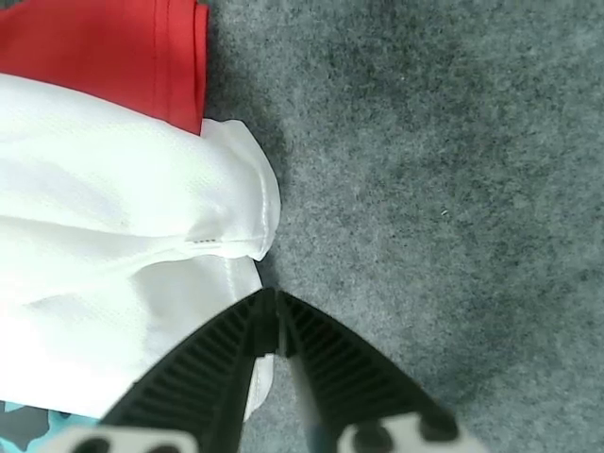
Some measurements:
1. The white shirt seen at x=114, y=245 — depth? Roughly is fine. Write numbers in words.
fifteen centimetres
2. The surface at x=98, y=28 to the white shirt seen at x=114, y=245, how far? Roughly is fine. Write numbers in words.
ten centimetres
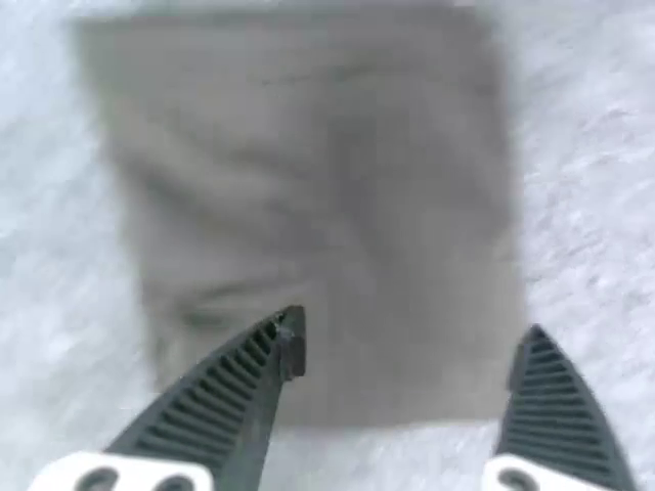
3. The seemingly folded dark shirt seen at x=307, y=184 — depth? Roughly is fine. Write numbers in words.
nineteen centimetres
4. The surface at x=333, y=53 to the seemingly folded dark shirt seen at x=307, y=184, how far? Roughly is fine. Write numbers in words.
five centimetres
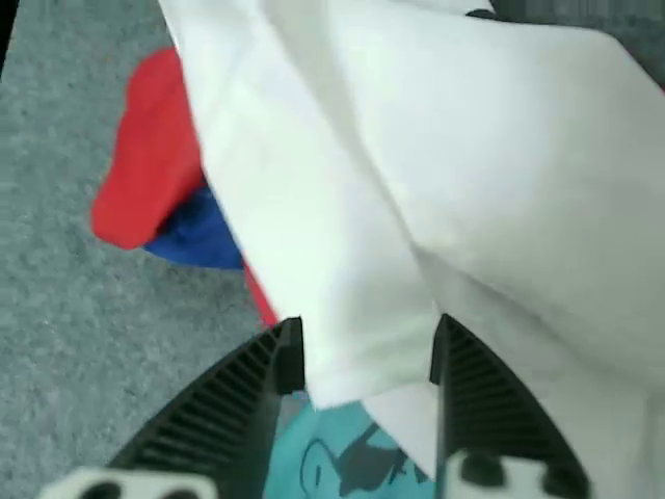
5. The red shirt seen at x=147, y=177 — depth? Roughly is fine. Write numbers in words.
twenty-four centimetres
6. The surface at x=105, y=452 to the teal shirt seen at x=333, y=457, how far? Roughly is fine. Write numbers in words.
seventeen centimetres
